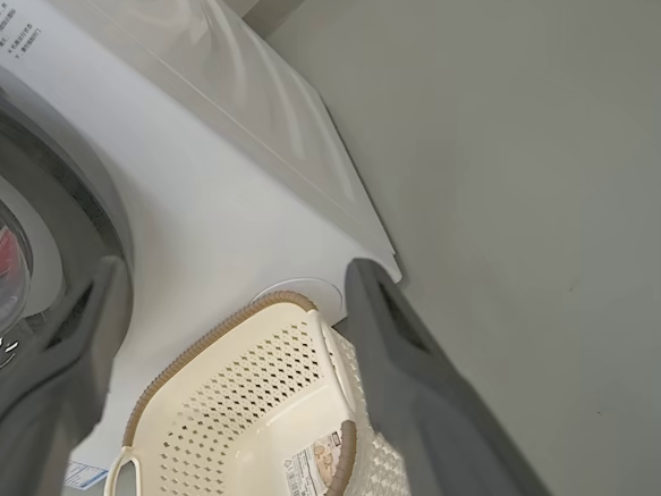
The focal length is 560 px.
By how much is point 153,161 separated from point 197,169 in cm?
3.9

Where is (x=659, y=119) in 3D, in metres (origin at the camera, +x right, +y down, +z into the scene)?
(0.306, -0.122, 0.590)

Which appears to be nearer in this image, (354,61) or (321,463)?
(321,463)

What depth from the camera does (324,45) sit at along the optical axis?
1.062 meters

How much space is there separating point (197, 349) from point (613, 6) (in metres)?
0.609

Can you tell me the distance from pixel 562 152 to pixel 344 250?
0.253 meters

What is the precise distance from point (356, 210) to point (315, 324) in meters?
0.194

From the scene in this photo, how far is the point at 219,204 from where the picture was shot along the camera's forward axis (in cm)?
50.5

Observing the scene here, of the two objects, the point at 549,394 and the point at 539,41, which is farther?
the point at 539,41

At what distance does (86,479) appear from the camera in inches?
31.47

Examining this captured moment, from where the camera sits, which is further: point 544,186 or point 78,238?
point 544,186

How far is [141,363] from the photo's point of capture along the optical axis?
25.06 inches

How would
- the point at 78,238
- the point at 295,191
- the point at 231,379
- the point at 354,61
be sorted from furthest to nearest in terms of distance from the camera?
1. the point at 354,61
2. the point at 231,379
3. the point at 295,191
4. the point at 78,238

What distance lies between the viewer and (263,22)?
4.006 ft

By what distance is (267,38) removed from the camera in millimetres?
1249

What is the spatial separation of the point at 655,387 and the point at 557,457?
9.3 cm

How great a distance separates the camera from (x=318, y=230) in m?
0.561

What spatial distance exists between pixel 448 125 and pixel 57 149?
0.524 metres

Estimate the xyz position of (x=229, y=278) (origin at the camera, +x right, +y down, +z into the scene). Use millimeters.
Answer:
(-107, 32, 575)

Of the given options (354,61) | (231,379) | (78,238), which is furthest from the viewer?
(354,61)

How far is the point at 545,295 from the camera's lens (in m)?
0.575

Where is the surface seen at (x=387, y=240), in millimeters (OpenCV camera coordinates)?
(62, -10, 686)

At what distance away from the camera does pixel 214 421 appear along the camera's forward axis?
0.685 m
